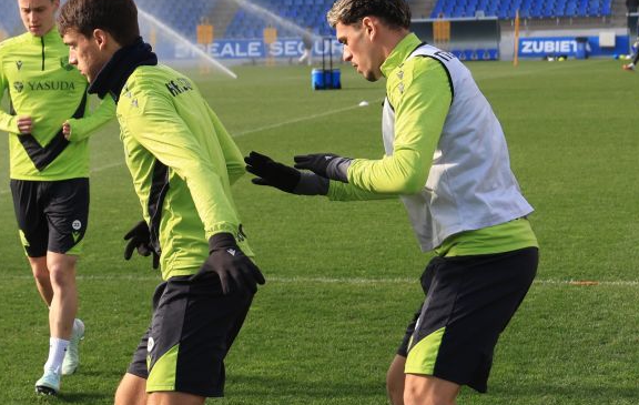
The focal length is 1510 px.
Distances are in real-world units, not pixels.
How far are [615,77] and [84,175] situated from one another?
28.7 metres

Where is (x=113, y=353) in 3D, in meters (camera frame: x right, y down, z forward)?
(-1.23, 0.90, 8.96)

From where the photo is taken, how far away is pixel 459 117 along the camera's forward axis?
16.3 feet

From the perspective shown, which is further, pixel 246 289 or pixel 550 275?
pixel 550 275

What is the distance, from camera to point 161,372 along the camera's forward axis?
4952mm

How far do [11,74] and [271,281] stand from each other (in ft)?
11.3

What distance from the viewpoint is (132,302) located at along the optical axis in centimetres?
1050

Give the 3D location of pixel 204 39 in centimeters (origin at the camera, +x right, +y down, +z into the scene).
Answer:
(-402, -570, 5292)

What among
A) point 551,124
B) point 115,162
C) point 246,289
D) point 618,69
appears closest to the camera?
point 246,289

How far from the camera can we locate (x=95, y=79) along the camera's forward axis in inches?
200

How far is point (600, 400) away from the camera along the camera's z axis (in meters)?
7.63

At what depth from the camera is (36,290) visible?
10880 millimetres

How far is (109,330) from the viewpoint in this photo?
9624mm

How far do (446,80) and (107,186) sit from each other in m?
12.5

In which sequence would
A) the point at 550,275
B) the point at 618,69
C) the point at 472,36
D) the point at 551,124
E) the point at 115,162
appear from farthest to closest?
the point at 472,36
the point at 618,69
the point at 551,124
the point at 115,162
the point at 550,275

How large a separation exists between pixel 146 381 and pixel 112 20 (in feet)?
4.04

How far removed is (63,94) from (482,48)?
41.4 m

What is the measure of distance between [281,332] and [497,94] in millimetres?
22047

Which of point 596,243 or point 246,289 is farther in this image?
point 596,243

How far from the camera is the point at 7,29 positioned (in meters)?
58.8

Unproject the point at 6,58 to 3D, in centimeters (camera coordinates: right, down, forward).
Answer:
(-173, -80, 830)

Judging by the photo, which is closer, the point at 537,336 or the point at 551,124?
the point at 537,336

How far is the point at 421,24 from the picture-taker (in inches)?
1919
